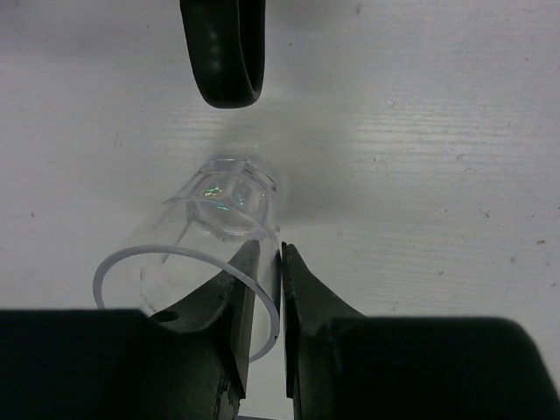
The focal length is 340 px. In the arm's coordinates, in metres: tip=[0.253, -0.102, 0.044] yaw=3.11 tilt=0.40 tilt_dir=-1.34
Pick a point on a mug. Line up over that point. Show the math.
Mug: pixel (224, 30)
Spot straight below the gripper: (277, 226)
Offset right in the picture: about -0.003 m
Offset up in the picture: about 0.090 m
Picture right, in the arm's axes = (cos(yaw), sin(yaw)) = (cos(3.11), sin(3.11)) = (-1.000, 0.032)
Picture up, in the arm's axes = (-sin(yaw), cos(yaw)) = (-0.032, -1.000)
Move = offset right * picture right + offset up * picture up = -0.003 * (-1.000, 0.032) + 0.090 * (-0.032, -1.000) = (0.000, -0.090) m
Target = tip + move = (0.253, -0.102) + (0.000, -0.090) = (0.253, -0.192) m
Distance to move = sqrt(0.000^2 + (-0.090)^2) = 0.090 m
Lined up to begin with (within 0.02 m)? 0.090 >= 0.02, so no
